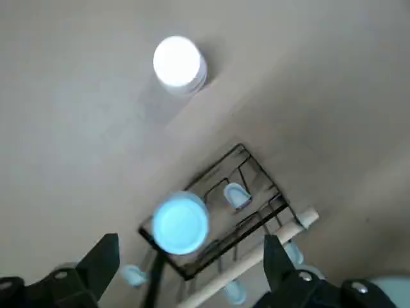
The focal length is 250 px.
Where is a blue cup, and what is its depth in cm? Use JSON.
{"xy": [182, 223], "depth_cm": 24.7}
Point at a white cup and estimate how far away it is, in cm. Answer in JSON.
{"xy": [179, 62], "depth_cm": 29.4}
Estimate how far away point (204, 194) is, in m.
0.41
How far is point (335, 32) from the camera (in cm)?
36.6
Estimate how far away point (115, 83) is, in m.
0.38
